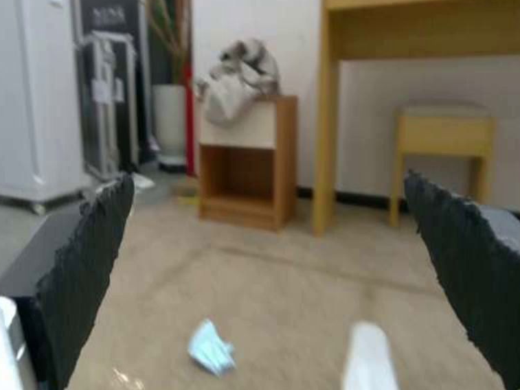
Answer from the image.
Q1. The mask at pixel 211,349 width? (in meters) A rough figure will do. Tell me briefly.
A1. From the image, the width of the mask at pixel 211,349 is estimated at 0.08 meters.

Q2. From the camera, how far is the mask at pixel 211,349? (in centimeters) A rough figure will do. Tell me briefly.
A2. The mask at pixel 211,349 has a depth from the camera of 75 centimeters.

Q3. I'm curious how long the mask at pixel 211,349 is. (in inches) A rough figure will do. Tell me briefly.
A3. The overall length of the mask at pixel 211,349 works out to 5 inches.

